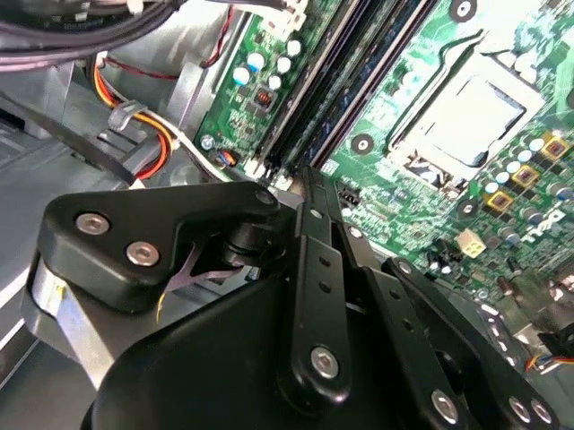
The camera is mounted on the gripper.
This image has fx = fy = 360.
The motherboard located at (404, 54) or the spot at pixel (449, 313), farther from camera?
Between the motherboard located at (404, 54) and the spot at pixel (449, 313), the one lying at greater depth is the motherboard located at (404, 54).
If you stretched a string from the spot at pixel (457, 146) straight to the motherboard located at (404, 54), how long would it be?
The spot at pixel (457, 146) and the motherboard located at (404, 54) are 5.5 cm apart.
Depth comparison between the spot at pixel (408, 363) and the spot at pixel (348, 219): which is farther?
Out of the spot at pixel (408, 363) and the spot at pixel (348, 219), the one further from the camera is the spot at pixel (348, 219).
